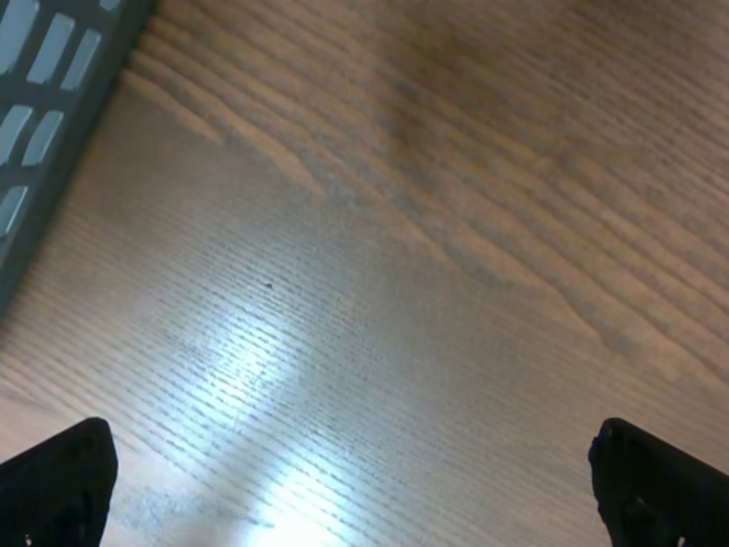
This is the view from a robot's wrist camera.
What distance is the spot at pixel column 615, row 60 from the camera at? Roughly 24.0 centimetres.
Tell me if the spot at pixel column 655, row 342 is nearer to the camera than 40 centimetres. Yep.
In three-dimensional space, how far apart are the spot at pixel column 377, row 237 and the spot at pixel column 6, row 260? Roughly 18.4 centimetres.
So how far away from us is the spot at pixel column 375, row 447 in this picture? Roughly 27.7 centimetres.
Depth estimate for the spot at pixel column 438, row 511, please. Roughly 28.3 centimetres.
